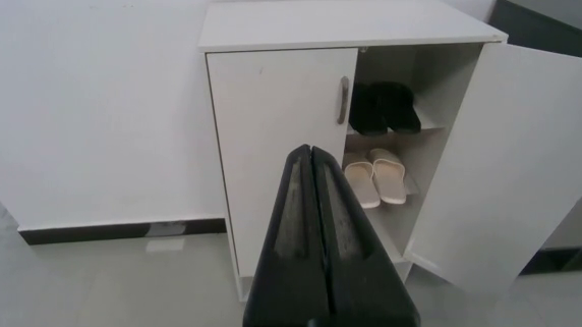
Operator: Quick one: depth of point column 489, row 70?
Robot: 62.6 centimetres
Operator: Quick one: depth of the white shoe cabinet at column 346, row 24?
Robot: 62.0 centimetres
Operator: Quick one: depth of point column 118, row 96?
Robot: 85.1 centimetres
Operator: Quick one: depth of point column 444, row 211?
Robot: 84.2 centimetres
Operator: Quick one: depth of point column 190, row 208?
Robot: 113.6 centimetres
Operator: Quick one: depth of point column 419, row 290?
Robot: 108.2 centimetres
